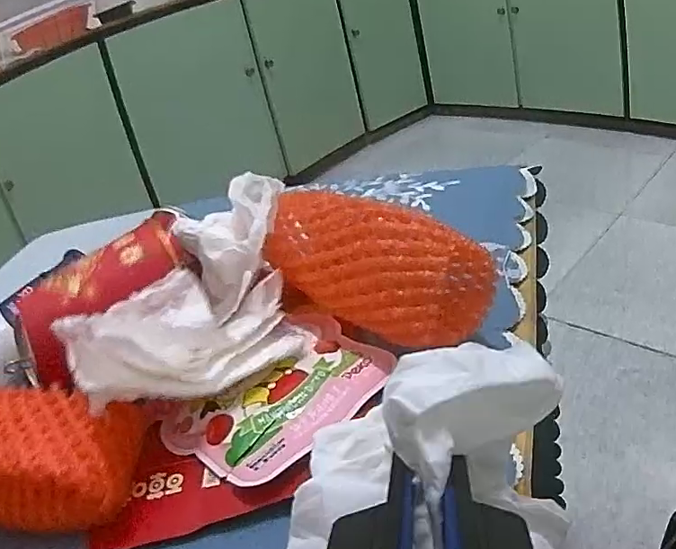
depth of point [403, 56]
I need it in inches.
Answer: It's 89.6 in away.
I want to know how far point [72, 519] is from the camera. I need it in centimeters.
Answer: Around 18.9 cm.
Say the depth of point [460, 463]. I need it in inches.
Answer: Looks like 4.2 in.
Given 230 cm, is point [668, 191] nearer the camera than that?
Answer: yes
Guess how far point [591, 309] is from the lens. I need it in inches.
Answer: The camera is 40.3 in from point [591, 309].
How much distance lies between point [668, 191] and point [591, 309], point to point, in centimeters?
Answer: The distance is about 63.3 cm.
